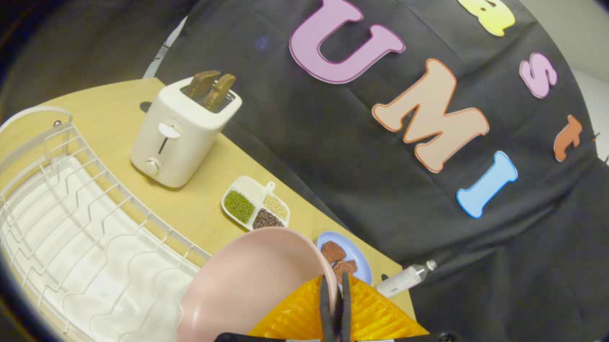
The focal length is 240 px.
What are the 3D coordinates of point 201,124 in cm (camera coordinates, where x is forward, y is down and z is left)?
(35.1, -8.7, 16.8)

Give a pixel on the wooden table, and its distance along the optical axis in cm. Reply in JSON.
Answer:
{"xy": [198, 205], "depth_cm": 44.5}

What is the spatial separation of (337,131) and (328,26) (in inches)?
15.83

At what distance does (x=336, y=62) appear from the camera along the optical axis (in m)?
0.658

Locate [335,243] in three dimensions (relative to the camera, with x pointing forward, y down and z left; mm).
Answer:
(602, 223, -80)

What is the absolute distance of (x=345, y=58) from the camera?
647mm

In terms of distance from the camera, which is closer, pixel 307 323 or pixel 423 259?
pixel 307 323

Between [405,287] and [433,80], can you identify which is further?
[433,80]

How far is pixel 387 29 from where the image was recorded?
58.2cm

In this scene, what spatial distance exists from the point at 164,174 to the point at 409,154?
2.321ft

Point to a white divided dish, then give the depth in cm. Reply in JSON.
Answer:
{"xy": [255, 203], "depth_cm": 54.3}

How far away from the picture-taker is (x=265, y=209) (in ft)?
1.794

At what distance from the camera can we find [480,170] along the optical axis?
70.2 centimetres

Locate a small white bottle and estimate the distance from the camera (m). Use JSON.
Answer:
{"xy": [406, 278], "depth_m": 0.521}

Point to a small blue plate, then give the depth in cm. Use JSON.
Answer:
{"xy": [357, 253], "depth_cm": 62.1}

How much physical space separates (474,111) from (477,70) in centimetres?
17.6

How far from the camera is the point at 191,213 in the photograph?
42.0 centimetres

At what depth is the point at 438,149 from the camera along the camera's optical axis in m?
0.707

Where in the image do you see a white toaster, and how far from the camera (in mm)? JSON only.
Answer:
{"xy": [180, 133], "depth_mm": 348}

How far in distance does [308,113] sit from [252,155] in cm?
25.8

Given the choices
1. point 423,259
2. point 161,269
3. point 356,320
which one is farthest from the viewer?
point 423,259

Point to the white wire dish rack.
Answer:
[83,233]

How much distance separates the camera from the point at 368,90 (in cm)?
67.6
